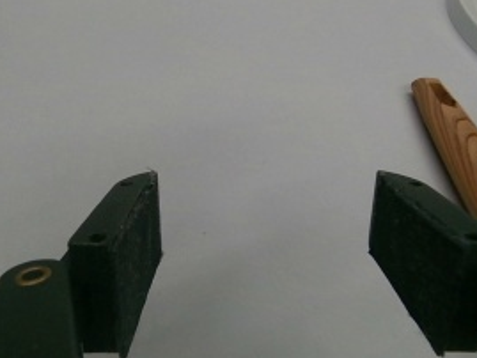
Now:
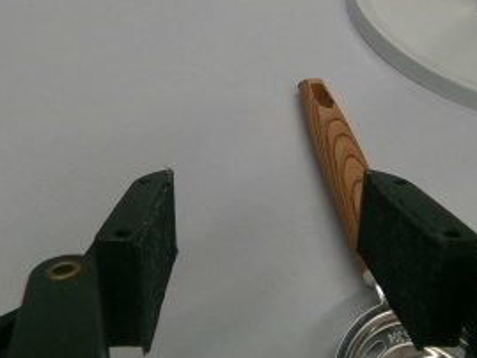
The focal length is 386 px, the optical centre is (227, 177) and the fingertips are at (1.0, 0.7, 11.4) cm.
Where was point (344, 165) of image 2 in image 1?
out of view
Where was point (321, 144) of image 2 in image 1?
[450, 143]
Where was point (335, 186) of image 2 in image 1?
[471, 186]
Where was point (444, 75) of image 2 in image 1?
out of view
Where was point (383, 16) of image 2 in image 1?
out of view
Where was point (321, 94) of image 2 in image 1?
[442, 93]
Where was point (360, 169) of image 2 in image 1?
out of view
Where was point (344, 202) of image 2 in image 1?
out of view
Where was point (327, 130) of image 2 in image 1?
[455, 129]
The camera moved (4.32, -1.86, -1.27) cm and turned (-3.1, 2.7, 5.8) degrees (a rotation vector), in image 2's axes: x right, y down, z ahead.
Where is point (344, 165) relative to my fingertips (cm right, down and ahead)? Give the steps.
In image 1: out of view, so can't triangulate
Estimated depth ≈ 17.6 cm
Right of the camera = (x − centre x) × depth ÷ focal length = (344 − 227) × 17.6 ÷ 386 = 5.3 cm
Down from the camera = (y − centre y) × depth ÷ focal length = (165 − 177) × 17.6 ÷ 386 = -0.5 cm
Offset = (right, down, depth) − fingertips = (5.3, -0.5, 17.6) − (1.0, 0.7, 11.4) = (4.3, -1.2, 6.2) cm
Between the fingers? no
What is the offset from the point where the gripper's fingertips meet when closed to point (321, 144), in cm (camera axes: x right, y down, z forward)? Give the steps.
In image 1: (450, 143)
Lens distortion: small
Without the rotation = (450, 143) rotated by (3.1, -2.7, -5.8) degrees = (422, 102)
Shift in x = 422 − 321 = 101 px
Pixels from centre = 422 − 227 = 195 px
Depth = (focal length × move right − pixels from centre × move ahead) ÷ shift = (386 × 4.32 − 195 × (-1.27)) ÷ 101 = (1667.52 − (-247.65)) ÷ 101 = 1915.17 ÷ 101 = 19.0 cm
Right of the camera = (x − centre x) × depth ÷ focal length = (321 − 227) × 19.0 ÷ 386 = 4.6 cm
Down from the camera = (y − centre y) × depth ÷ focal length = (144 − 177) × 19.0 ÷ 386 = -1.6 cm
Offset = (right, down, depth) − fingertips = (4.6, -1.6, 19.0) − (1.0, 0.7, 11.4) = (3.6, -2.3, 7.6) cm
Between the fingers? no
